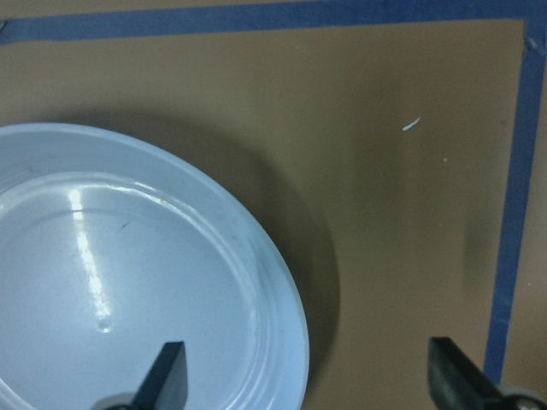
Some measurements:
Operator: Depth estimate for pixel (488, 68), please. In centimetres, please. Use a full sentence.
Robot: The range from the camera to pixel (488, 68) is 16.0 centimeters.
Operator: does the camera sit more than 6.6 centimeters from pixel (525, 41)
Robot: yes
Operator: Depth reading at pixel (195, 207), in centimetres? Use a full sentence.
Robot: Pixel (195, 207) is at a depth of 17.6 centimeters.
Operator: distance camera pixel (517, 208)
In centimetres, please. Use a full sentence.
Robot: Relative to the camera, pixel (517, 208) sits at a depth of 17.5 centimeters.
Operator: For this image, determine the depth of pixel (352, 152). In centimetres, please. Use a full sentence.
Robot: The picture puts pixel (352, 152) at a depth of 17.1 centimeters.
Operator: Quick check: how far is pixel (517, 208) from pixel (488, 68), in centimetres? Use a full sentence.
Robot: Taking depth into account, pixel (517, 208) and pixel (488, 68) are 6.2 centimeters apart.
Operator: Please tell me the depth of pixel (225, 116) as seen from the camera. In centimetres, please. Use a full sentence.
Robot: Looking through the camera, pixel (225, 116) is about 16.8 centimeters away.
